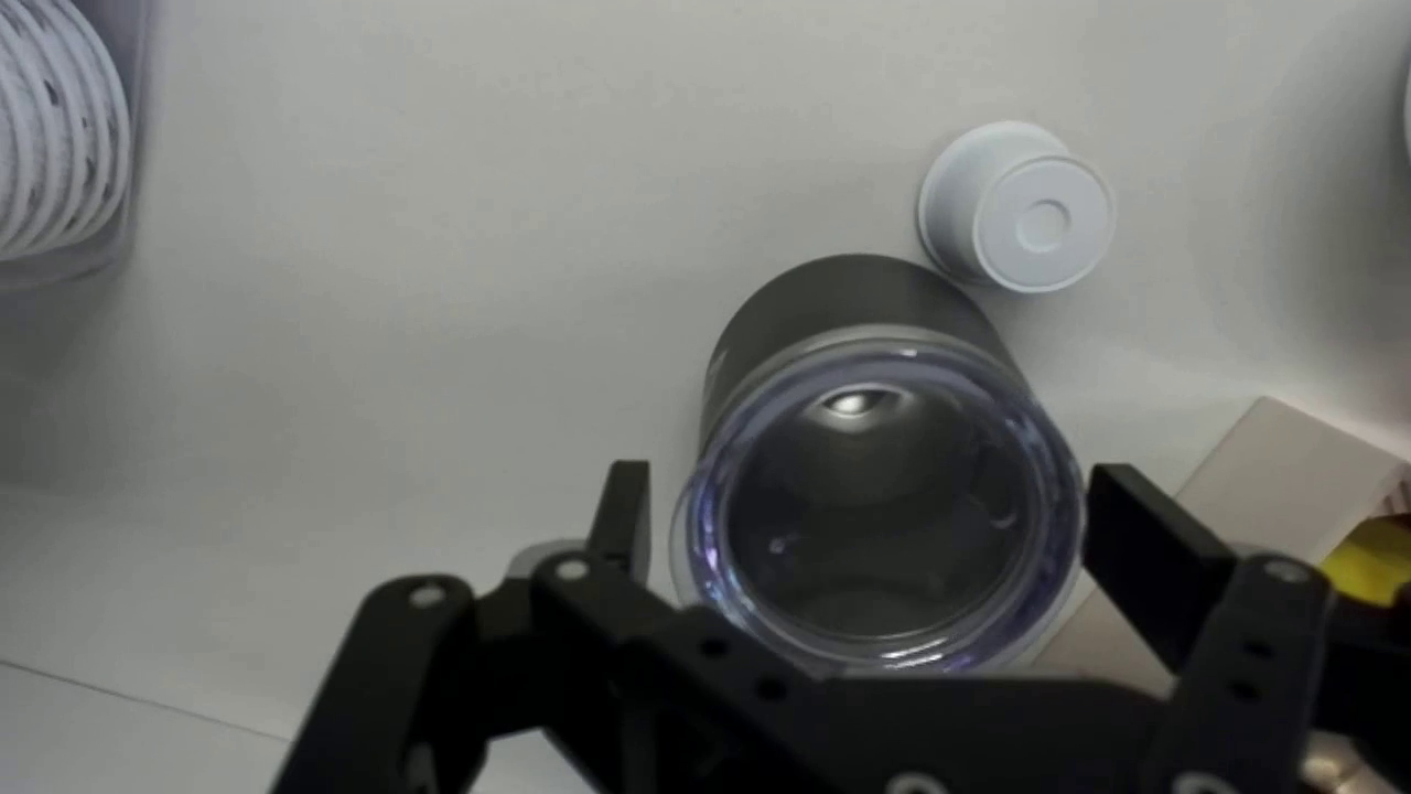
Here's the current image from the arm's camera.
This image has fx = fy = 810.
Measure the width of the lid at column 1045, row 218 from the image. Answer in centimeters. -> 3.6 cm
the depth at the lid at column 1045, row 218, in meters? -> 0.212 m
